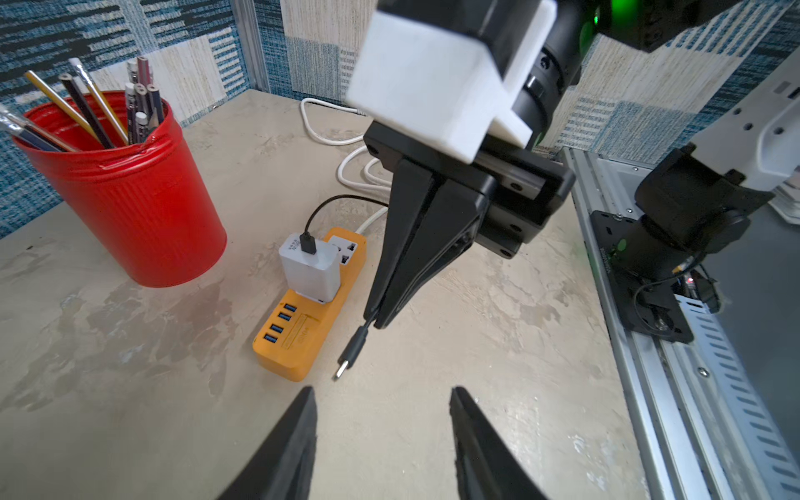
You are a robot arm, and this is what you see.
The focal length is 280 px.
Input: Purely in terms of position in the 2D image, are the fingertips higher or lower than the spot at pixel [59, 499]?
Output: Higher
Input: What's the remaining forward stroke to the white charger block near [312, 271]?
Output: About 5.9 in
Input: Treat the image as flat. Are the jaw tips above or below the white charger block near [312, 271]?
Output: Below
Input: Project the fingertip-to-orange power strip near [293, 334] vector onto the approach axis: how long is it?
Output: About 5.0 in
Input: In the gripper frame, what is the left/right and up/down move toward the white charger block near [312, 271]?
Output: 2.6 in left; 1.8 in down
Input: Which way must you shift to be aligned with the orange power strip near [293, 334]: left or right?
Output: Left
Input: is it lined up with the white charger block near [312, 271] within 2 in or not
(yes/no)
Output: No
